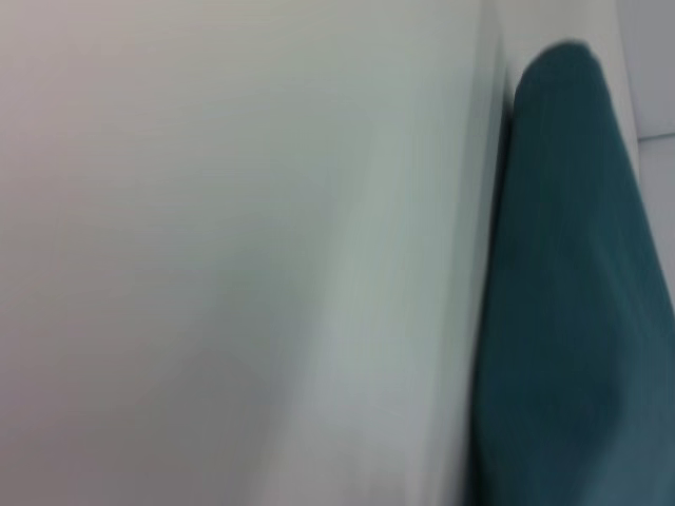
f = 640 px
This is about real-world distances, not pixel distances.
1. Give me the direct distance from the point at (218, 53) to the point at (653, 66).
approx. 42.3 inches
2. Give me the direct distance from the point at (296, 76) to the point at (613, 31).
approx. 33.5 inches
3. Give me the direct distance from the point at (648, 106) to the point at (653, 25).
approx. 6.4 inches
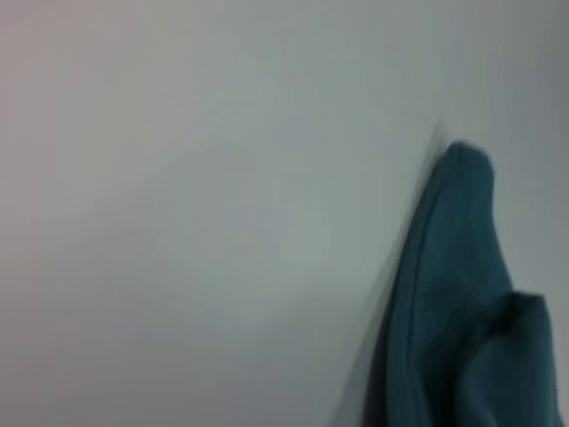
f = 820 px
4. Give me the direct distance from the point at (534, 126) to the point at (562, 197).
approx. 2.6 inches
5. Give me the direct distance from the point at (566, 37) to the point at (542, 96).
approx. 5.7 inches
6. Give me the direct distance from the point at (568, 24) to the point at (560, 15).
approx. 1.1 inches
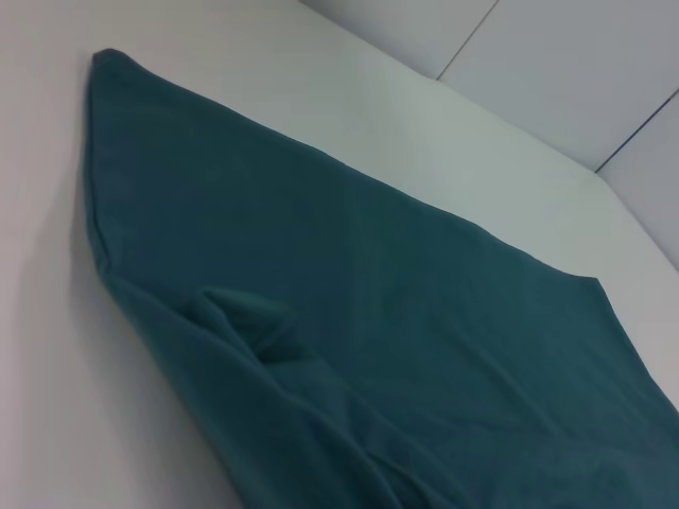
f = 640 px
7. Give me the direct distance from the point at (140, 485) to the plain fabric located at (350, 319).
approx. 6.8 inches
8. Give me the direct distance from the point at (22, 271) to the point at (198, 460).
approx. 4.3 inches
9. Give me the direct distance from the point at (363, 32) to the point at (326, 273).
approx. 20.5 inches
